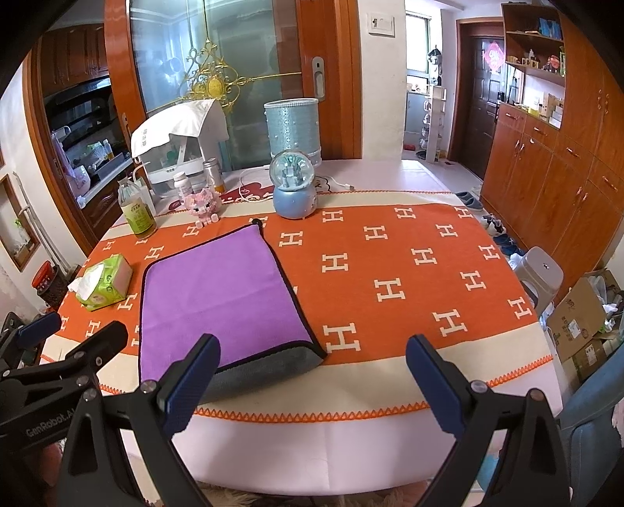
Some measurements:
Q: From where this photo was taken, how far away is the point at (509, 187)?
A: 138.6 cm.
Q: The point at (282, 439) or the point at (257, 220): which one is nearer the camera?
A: The point at (282, 439).
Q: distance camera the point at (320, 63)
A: 55.6 cm.
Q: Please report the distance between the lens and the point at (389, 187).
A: 61.9 cm.
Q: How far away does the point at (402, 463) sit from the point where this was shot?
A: 19.8 cm.
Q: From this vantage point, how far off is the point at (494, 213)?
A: 164.8 cm.
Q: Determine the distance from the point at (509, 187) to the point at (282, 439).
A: 220.3 cm.
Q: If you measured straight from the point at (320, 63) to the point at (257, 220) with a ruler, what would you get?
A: 56.6 cm.
